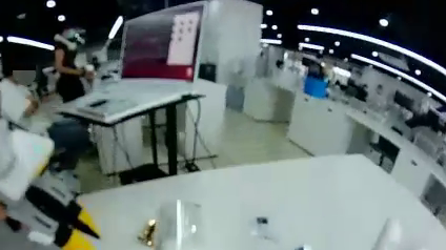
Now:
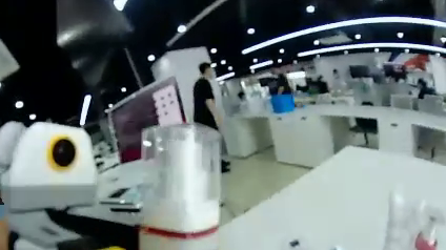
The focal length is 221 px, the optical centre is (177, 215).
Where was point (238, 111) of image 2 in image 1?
[269, 76]
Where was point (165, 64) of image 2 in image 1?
[215, 7]
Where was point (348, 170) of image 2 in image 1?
[352, 176]
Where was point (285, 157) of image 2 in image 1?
[295, 136]
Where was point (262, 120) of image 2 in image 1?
[289, 94]
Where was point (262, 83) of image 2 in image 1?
[304, 62]
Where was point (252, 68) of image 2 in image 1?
[301, 46]
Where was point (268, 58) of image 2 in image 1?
[321, 43]
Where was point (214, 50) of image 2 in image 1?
[269, 13]
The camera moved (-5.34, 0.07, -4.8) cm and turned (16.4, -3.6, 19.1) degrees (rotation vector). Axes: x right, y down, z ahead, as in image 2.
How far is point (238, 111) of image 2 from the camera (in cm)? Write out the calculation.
Same point in image 1: (269, 76)
Lens distortion: too large to triangulate
Depth ≈ 357.6 cm
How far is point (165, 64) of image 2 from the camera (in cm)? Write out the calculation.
Same point in image 1: (215, 7)
Lens distortion: too large to triangulate
Depth ≈ 404.0 cm
